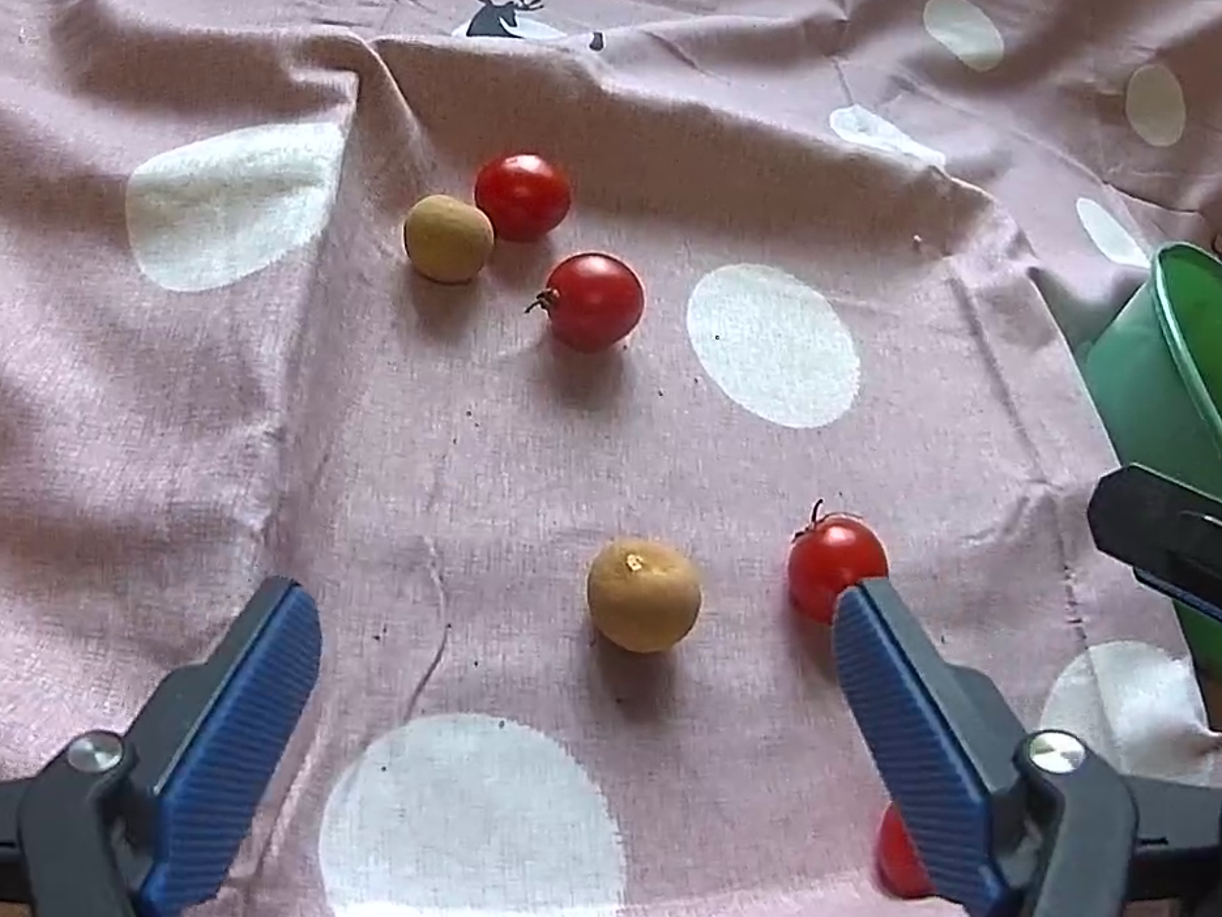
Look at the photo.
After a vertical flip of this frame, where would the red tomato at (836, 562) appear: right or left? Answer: right
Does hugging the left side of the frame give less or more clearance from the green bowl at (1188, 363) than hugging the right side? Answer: more
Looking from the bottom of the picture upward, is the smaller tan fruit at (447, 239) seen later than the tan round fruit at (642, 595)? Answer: yes
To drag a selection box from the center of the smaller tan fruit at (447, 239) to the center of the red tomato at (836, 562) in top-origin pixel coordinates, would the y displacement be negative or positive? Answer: positive
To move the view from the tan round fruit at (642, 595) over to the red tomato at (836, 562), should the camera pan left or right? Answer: right
